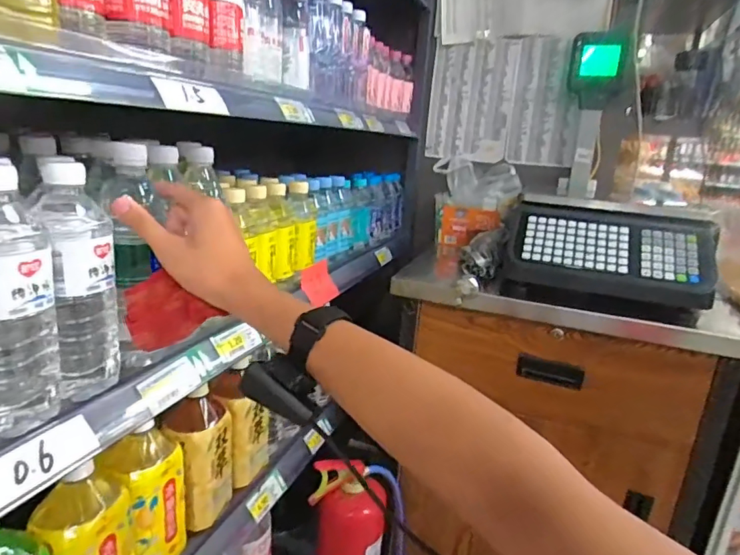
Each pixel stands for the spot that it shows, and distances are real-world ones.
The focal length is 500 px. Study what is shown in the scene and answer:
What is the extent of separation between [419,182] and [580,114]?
42.2 cm

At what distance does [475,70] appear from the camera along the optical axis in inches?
50.37

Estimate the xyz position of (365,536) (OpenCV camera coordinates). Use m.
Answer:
(-0.008, 0.489, 0.940)

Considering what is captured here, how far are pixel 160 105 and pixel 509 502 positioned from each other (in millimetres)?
431

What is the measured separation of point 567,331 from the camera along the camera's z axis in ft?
2.744

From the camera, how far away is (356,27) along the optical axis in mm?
905

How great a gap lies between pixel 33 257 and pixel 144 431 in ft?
0.942

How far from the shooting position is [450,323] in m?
0.899

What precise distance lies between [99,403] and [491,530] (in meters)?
0.362

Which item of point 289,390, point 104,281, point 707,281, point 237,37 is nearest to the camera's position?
point 289,390

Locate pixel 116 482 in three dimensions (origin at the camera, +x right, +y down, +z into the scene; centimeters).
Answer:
(-27.8, 22.5, 54.6)

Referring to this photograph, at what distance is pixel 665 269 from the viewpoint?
798 mm

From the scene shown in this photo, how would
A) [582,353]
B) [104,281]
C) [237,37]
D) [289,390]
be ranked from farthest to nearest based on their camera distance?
1. [582,353]
2. [237,37]
3. [104,281]
4. [289,390]

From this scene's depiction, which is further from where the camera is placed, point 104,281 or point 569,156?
point 569,156

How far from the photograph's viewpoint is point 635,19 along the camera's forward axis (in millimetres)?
1163

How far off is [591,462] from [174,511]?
0.702 m

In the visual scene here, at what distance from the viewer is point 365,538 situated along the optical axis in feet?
3.089

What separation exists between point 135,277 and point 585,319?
2.158 ft

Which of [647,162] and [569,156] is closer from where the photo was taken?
[569,156]

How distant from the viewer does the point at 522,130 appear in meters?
1.287

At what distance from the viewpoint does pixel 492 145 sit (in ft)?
4.241

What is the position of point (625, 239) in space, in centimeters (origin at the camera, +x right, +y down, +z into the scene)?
(43.6, -6.5, 84.8)
